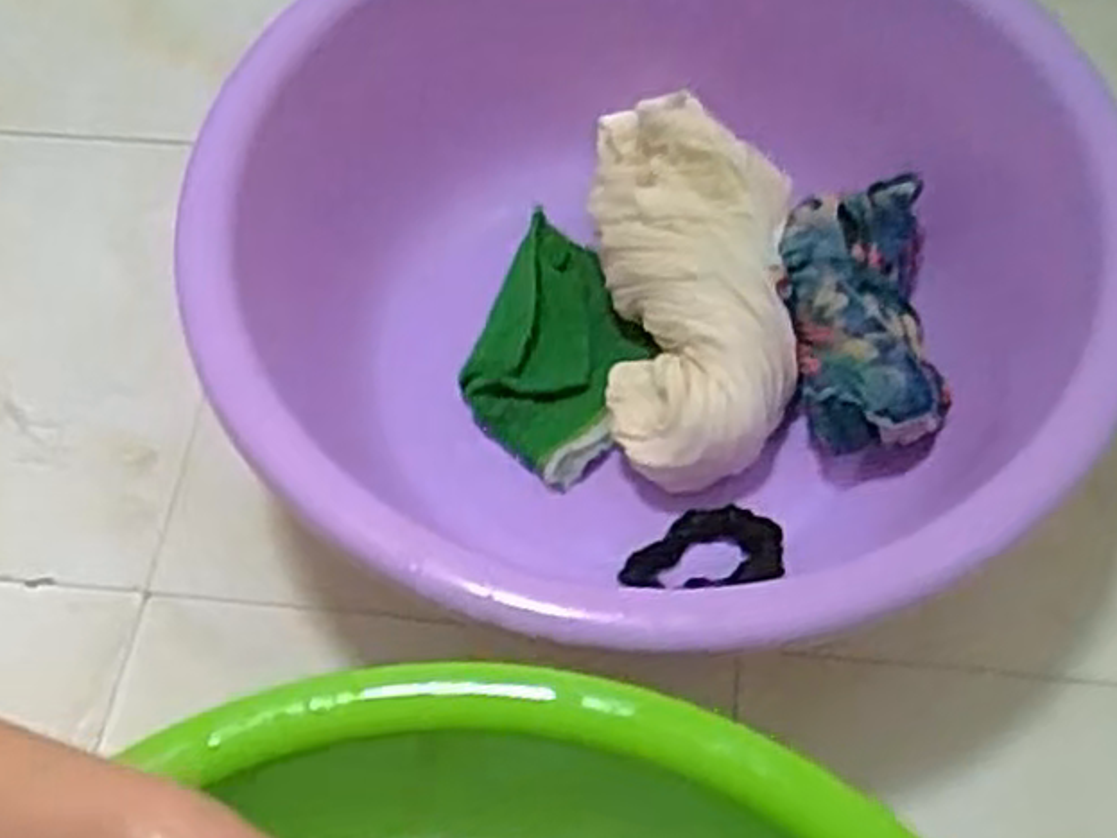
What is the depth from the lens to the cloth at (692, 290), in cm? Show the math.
Opposite edges: (682, 90), (695, 493)
Actual size across the view ≈ 21.6 cm
Size in pixels = √((695 - 682)² + (493 - 90)²) = 403 px
Focal length ≈ 1310 px
Depth = focal length × actual size / size in pixels = 1310 × 21.6 / 403 = 70.2 cm
